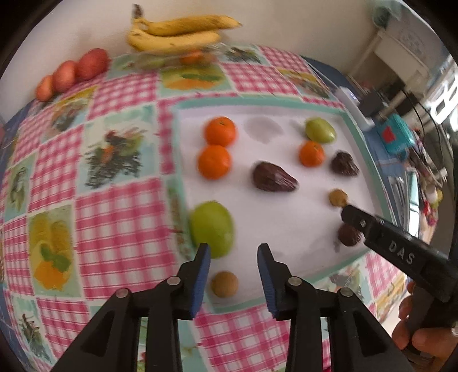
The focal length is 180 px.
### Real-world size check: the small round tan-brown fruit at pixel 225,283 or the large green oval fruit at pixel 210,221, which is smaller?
The small round tan-brown fruit.

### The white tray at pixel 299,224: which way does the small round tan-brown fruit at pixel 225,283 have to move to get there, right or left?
Right.

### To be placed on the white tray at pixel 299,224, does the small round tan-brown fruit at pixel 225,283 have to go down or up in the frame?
Up.

